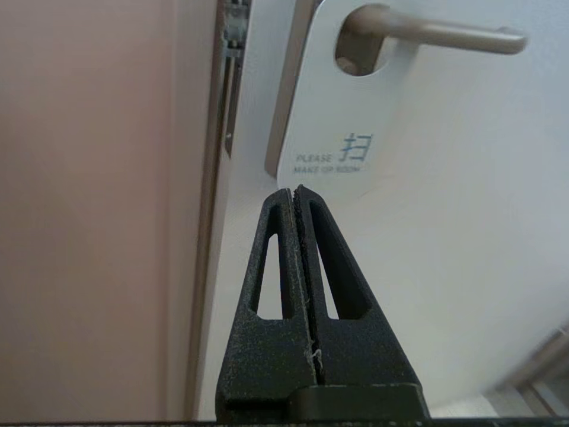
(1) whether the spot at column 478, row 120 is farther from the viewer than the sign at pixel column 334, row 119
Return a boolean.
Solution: True
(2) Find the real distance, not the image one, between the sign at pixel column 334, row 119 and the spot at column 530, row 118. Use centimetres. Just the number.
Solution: 27.8
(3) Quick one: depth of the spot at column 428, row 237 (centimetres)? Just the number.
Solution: 53.3
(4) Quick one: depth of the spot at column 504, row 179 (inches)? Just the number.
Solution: 19.8
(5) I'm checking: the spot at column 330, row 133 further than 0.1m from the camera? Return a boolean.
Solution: True
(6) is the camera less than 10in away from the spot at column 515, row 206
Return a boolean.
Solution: False
